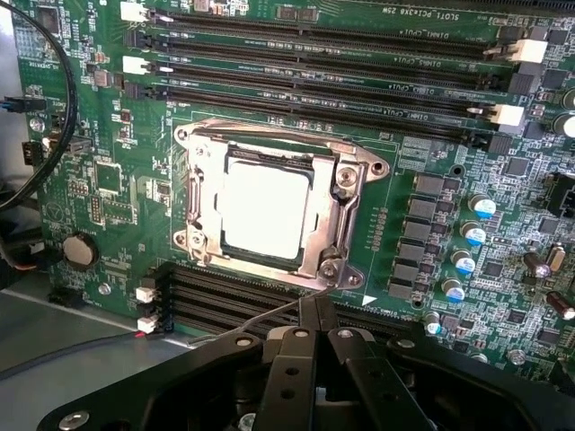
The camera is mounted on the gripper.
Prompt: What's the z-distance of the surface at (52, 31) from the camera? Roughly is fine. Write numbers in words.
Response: Seven inches.

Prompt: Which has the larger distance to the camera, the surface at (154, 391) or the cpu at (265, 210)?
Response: The cpu at (265, 210).

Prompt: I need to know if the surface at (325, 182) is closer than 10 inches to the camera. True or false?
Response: True.

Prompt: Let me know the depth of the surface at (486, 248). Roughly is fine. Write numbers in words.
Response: Six inches.

